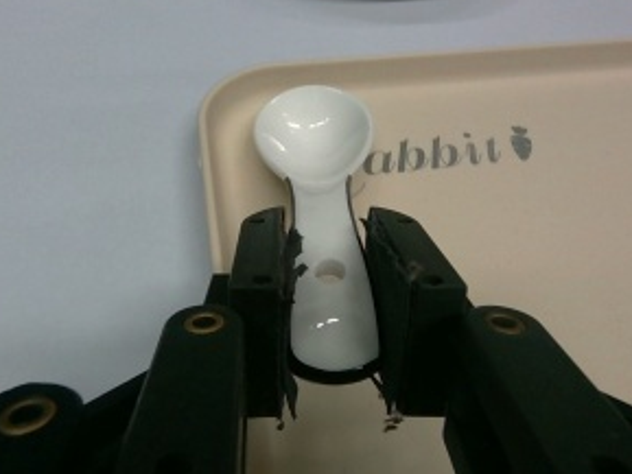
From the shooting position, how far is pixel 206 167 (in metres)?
0.157

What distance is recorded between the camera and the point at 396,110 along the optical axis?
19.8 cm

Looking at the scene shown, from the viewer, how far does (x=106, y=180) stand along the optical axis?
169 mm

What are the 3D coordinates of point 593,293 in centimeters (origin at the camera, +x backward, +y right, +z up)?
(-15.5, 8.7, -1.8)

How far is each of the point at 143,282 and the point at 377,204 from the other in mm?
83

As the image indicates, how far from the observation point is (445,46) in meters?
0.238

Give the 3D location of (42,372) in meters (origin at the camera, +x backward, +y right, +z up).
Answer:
(-0.125, -0.076, -0.038)

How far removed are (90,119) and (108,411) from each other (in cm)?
15.7

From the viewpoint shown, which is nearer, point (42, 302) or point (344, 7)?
point (42, 302)

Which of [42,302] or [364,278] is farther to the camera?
[42,302]

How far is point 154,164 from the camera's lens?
0.175m

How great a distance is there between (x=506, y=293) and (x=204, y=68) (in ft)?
0.519

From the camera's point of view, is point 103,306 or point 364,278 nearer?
point 364,278

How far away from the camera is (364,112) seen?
0.177m

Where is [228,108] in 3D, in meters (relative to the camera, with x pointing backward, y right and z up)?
(-0.186, -0.035, 0.051)

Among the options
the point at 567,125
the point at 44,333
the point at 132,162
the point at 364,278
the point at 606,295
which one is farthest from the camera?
the point at 567,125

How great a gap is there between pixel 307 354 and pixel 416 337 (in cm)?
2.1

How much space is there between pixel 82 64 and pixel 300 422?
7.32 inches

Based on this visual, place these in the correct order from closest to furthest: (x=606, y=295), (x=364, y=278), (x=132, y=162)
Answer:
1. (x=364, y=278)
2. (x=606, y=295)
3. (x=132, y=162)

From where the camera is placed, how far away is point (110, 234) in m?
0.154

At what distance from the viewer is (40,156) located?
17.3cm

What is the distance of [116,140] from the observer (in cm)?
18.1

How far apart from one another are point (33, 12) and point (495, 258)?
9.87 inches
